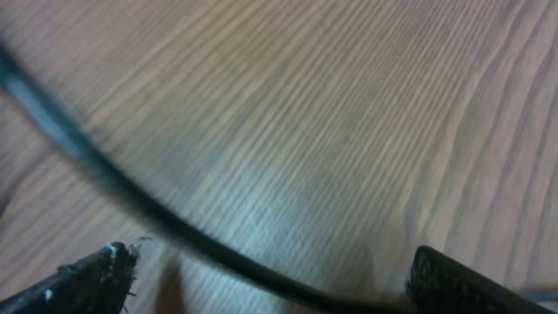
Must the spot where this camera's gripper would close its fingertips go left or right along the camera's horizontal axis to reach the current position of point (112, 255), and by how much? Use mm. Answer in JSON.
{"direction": "left", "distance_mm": 48}

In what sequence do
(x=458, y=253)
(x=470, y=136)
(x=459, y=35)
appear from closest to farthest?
(x=458, y=253) → (x=470, y=136) → (x=459, y=35)

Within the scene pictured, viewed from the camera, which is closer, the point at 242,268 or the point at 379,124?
the point at 242,268

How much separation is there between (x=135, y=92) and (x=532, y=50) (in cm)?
22.5

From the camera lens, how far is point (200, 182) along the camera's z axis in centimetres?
13.8

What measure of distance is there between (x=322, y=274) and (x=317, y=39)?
130 millimetres

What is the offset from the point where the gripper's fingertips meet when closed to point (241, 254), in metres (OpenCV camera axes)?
(-0.015, 0.008, 0.029)

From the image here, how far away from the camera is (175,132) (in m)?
0.150

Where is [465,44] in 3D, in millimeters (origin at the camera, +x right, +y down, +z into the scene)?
(109, -64, 161)

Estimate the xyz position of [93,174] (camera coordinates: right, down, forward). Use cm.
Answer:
(-9.4, 1.0, 14.4)

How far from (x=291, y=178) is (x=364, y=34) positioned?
0.101 meters

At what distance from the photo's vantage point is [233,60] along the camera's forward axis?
0.167 meters

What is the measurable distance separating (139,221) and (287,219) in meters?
0.069

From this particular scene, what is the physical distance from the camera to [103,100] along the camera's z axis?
162 mm

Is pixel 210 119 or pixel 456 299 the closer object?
pixel 456 299

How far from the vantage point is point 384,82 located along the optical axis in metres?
0.154

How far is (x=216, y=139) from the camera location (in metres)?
0.147

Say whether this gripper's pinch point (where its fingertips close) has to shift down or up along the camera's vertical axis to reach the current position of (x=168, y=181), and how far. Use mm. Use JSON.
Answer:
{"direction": "up", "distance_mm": 22}

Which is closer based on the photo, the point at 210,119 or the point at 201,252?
the point at 201,252

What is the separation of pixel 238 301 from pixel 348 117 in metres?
0.101

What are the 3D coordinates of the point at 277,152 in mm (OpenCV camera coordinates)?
(1, -2, 142)

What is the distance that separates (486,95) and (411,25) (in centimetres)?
5.9

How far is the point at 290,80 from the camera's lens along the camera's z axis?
159mm

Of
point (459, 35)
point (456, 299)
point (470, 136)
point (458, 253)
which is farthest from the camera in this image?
point (459, 35)

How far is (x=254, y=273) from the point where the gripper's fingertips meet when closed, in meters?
0.031

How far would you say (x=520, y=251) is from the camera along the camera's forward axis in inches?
4.59

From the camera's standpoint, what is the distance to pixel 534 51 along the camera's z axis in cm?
15.6
